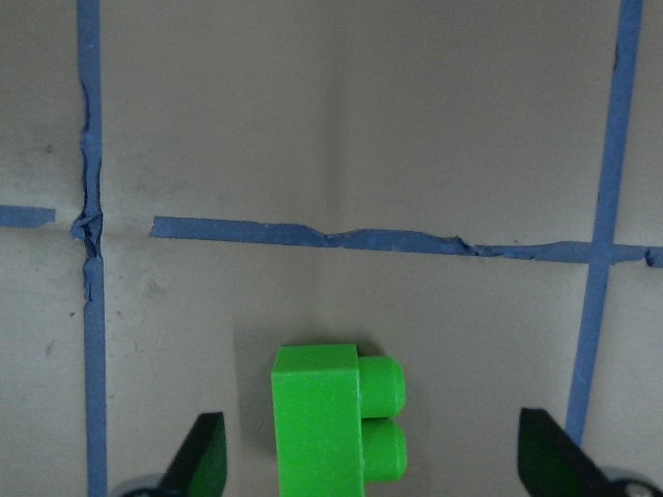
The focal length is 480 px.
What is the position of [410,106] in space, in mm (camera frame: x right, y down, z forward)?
(35, -64, 217)

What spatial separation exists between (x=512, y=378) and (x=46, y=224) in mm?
236

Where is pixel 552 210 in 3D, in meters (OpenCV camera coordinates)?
(0.102, -0.018, 0.224)

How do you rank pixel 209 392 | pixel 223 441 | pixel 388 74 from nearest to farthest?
pixel 223 441 < pixel 388 74 < pixel 209 392

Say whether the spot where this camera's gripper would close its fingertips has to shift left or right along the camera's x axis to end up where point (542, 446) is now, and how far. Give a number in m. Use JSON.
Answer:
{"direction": "right", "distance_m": 0.044}

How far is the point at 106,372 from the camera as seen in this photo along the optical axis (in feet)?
0.780

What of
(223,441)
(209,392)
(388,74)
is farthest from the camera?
(209,392)

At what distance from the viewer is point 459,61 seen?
0.213 metres

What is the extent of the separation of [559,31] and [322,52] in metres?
0.105

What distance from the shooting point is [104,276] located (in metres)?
0.230

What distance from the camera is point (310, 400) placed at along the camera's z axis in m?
0.205

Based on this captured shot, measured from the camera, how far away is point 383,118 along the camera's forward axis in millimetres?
217

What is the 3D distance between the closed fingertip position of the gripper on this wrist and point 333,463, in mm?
62

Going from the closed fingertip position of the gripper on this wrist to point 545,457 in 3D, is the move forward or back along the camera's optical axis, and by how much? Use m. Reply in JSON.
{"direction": "back", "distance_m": 0.034}

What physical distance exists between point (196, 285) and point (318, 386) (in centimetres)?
7.7

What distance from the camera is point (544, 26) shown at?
21.1cm

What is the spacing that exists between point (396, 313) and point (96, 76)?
17.5cm

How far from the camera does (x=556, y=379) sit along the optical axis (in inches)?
9.35

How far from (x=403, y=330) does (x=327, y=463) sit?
69mm

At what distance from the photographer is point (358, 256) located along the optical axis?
8.97 inches

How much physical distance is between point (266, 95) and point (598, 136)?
0.151 meters

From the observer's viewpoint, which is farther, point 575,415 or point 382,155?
point 575,415

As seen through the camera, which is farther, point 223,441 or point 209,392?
point 209,392

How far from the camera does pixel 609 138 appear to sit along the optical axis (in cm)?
21.9

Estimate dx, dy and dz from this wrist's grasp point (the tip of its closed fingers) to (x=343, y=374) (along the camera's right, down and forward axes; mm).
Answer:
(-8, -4, 44)

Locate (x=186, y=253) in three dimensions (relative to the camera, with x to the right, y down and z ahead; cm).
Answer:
(-6.9, 0.2, 22.8)

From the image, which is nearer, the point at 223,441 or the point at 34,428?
the point at 223,441
